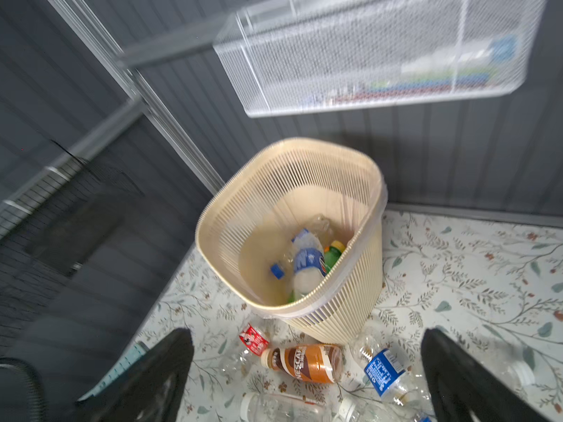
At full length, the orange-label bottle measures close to 6.4 inches.
